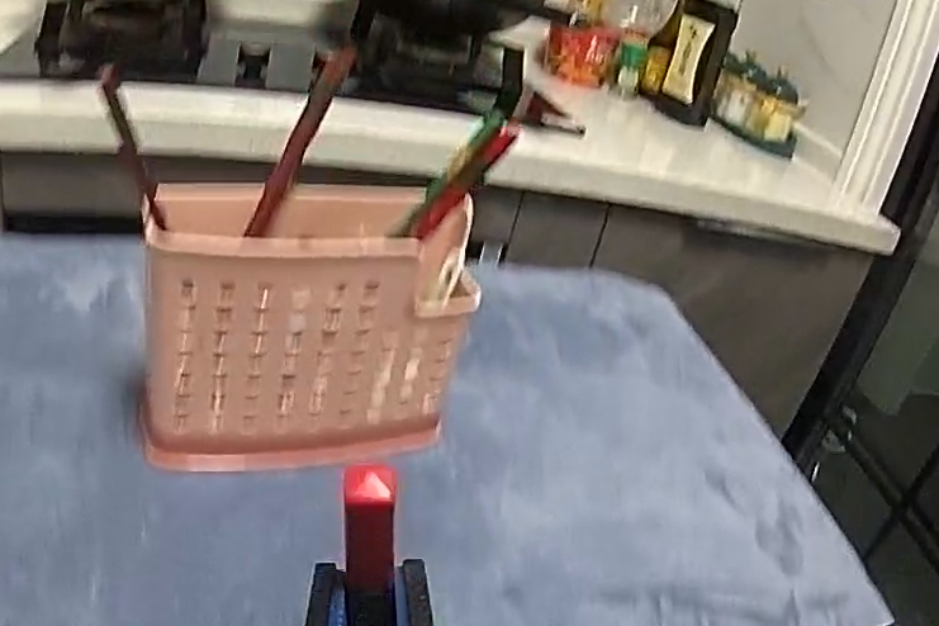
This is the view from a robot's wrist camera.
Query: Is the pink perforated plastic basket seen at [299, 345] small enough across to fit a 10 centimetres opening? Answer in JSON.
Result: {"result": false}
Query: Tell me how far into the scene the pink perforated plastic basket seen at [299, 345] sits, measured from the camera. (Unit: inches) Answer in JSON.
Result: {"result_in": 16.0}
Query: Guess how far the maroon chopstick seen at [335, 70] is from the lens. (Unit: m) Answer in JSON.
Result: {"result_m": 0.391}
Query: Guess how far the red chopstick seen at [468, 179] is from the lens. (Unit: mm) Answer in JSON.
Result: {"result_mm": 374}
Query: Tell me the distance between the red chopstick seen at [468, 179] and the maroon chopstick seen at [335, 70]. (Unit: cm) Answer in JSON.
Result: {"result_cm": 9.5}
